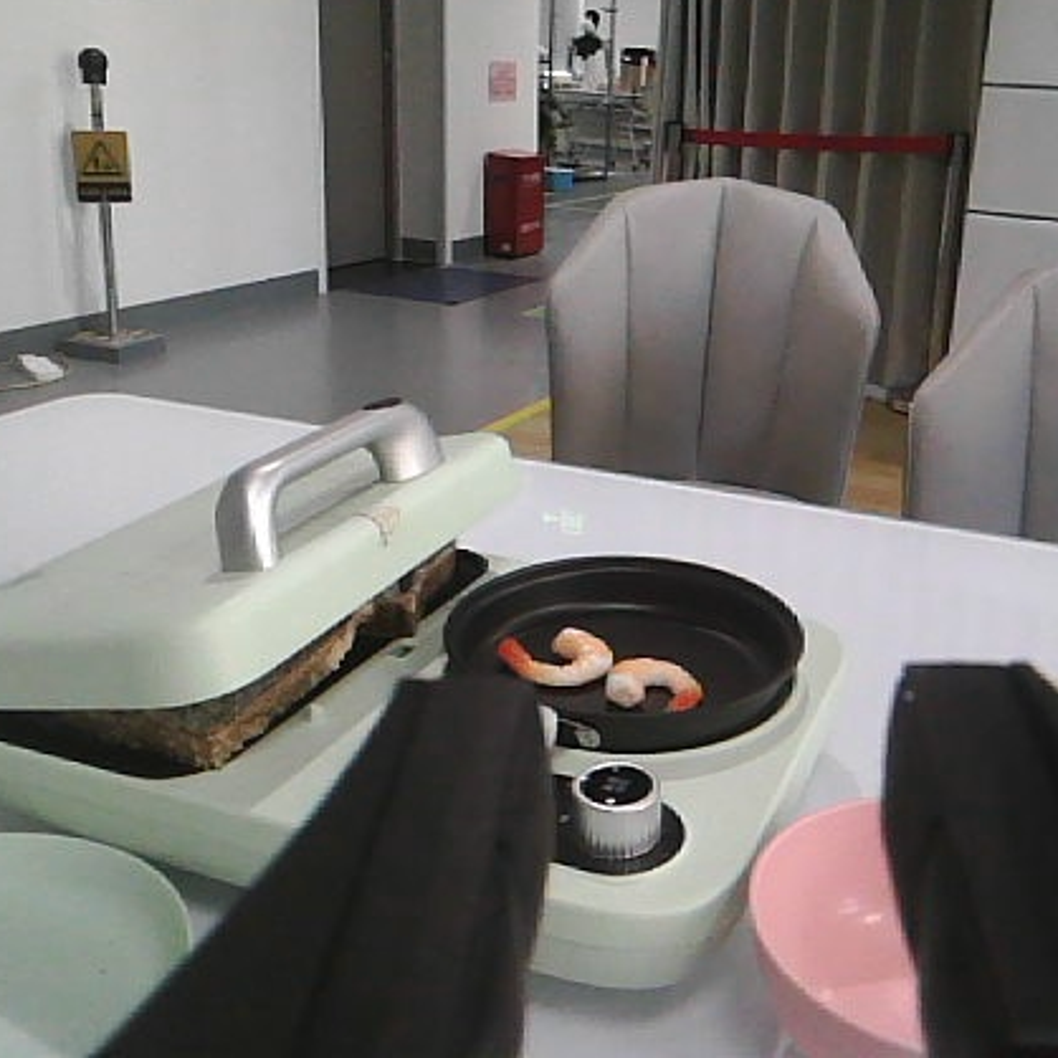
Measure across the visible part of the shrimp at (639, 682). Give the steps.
True size ≈ 4.2 cm
Opposite edges: (606, 681), (699, 686)
Size in pixels = √((699 - 606)² + (686 - 681)²) = 93 px
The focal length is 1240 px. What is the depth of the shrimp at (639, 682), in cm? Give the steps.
Distance = focal length × true size / size in pixels = 1240 × 4.2 / 93 = 56.0 cm
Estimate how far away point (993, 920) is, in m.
0.08
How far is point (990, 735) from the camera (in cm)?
10.0
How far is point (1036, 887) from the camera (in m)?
0.08
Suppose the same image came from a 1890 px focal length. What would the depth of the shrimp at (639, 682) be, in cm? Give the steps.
Distance = focal length × true size / size in pixels = 1890 × 4.2 / 93 = 85.4 cm
